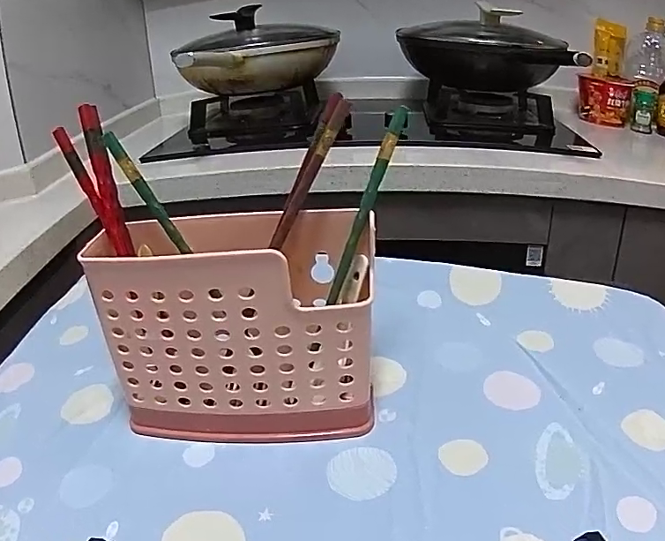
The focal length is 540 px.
Along the camera's viewing axis, the pink perforated utensil holder at 236,347 is 34 centimetres out.
Along the camera's viewing axis, the surface at 327,343 is 34 centimetres out.
Along the camera's viewing axis, the surface at 297,270 is 38 centimetres out.
Along the camera's viewing axis, the surface at 616,86 is 101 centimetres out.
Along the camera's viewing axis, the surface at 425,21 is 118 centimetres out.
Along the camera's viewing axis, the surface at 635,242 is 76 centimetres out.
Measured from the camera, the surface at 644,433 is 35 centimetres away.
The z-distance from the camera to the surface at 459,0 is 114 centimetres.
